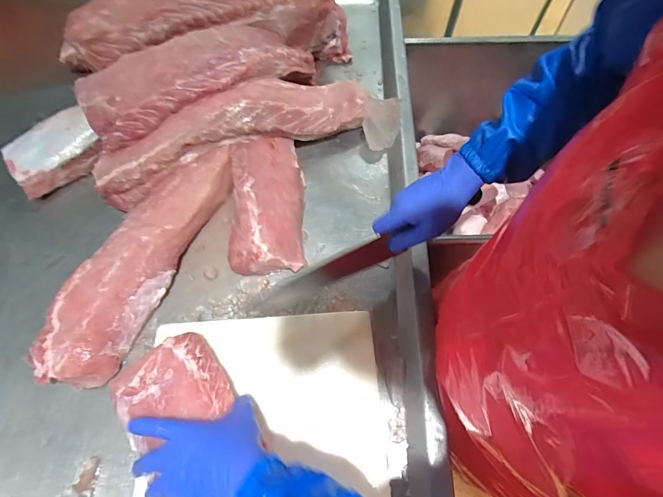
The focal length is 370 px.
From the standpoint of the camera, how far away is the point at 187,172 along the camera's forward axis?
614 mm

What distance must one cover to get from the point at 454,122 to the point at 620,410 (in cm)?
134.5

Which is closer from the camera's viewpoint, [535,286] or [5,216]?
[535,286]

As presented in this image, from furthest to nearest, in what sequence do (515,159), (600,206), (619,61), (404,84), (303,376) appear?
(404,84), (303,376), (515,159), (619,61), (600,206)

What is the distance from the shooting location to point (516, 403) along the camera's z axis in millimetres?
266

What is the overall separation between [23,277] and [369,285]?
0.53 meters

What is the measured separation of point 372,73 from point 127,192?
1.789 ft

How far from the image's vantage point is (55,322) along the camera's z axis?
0.51 meters

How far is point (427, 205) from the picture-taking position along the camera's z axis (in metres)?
0.46

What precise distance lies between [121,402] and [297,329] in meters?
0.23

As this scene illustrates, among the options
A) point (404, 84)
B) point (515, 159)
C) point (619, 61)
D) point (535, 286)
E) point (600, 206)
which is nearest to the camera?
point (600, 206)

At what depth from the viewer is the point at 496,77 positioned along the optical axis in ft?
4.13

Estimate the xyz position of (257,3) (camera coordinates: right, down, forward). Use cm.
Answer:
(-12.7, -42.3, 64.2)

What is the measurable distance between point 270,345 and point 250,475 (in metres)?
0.20

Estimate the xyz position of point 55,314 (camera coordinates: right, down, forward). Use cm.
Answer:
(-37.7, 9.0, 50.7)

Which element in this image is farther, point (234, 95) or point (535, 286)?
point (234, 95)

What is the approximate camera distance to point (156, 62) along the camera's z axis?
0.61 metres

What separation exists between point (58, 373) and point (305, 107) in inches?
21.45

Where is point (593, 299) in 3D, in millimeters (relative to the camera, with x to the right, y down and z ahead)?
(138, 27, 196)

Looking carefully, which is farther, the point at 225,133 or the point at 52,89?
the point at 52,89

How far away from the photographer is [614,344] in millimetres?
182

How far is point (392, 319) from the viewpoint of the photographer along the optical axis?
562 mm

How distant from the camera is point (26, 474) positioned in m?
0.46
